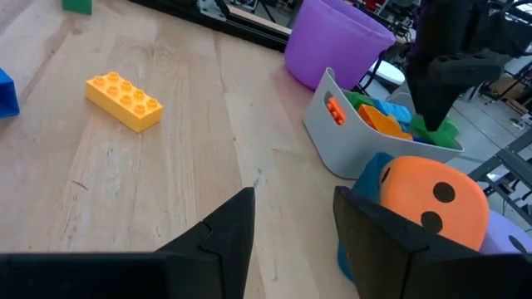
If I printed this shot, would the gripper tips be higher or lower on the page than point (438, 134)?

lower

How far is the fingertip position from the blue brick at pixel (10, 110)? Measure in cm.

about 24.0cm

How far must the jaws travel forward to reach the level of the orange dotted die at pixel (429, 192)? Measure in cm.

about 9.7cm

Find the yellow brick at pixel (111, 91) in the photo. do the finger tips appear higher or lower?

lower

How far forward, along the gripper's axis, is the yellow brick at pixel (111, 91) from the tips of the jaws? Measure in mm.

about 152mm

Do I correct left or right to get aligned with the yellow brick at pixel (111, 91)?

left

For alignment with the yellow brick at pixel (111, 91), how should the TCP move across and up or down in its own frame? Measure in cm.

left: 15.3cm / up: 2.0cm

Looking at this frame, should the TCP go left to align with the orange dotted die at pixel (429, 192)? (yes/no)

no

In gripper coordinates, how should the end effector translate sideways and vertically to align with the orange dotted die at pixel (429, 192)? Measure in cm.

right: 12.1cm / down: 5.3cm

